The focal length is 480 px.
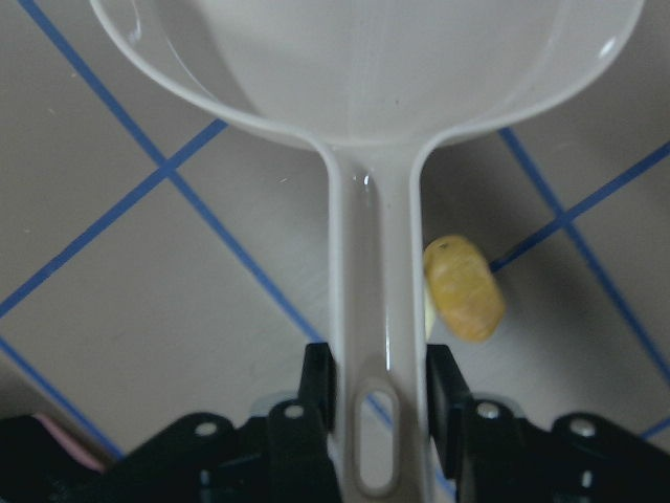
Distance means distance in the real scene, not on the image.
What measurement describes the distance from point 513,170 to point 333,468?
0.356 meters

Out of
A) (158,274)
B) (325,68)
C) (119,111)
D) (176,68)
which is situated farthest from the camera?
(158,274)

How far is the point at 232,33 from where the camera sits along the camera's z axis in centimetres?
22.9

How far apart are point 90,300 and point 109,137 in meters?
0.139

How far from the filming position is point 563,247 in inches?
16.19

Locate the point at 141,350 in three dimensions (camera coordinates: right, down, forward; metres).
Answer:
(-0.173, 0.088, 0.425)

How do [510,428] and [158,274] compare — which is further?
[158,274]

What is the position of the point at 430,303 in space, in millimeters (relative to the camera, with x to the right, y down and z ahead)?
(70, 41, 374)

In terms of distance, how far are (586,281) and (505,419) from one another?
1.187 feet

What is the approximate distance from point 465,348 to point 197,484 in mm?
364

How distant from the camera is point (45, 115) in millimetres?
386

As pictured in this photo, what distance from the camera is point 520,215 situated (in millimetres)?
405

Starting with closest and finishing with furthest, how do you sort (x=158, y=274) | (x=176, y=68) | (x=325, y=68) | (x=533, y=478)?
(x=533, y=478), (x=176, y=68), (x=325, y=68), (x=158, y=274)

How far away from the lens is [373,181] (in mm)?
167

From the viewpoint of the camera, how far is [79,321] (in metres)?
0.418

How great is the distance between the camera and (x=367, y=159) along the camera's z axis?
168mm

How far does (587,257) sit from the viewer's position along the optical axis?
41.3cm

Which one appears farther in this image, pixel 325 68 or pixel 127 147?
pixel 127 147

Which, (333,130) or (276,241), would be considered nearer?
(333,130)

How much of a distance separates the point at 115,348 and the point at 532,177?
38.4cm

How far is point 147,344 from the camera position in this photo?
0.423 metres

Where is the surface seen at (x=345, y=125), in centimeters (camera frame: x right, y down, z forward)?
(0.3, -6.2, 24.1)

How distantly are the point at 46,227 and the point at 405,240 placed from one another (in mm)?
363
